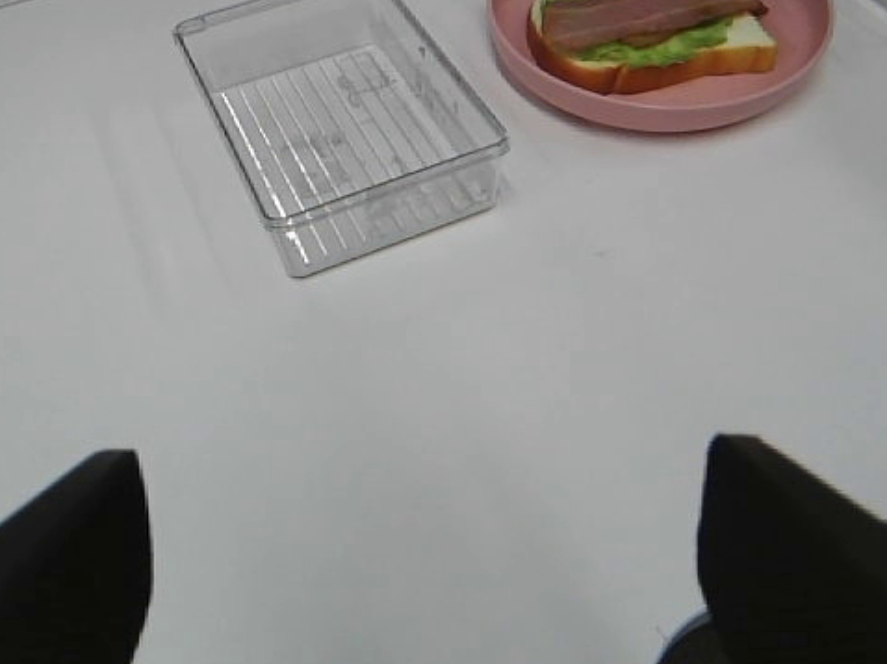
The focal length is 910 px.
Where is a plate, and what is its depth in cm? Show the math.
Position in the image: (707, 102)
Edge pixels: (490, 21), (832, 21)
Apparent size = 832 - 490 = 342 px
Real size ≈ 20.4 cm
Distance from the camera = focal length × real size / apparent size = 910 × 20.4 / 342 = 54.3 cm
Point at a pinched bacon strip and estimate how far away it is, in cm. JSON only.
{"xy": [646, 13], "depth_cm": 55.6}
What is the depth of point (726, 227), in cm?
48.5
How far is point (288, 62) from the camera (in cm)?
59.3
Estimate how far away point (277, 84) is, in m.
0.584
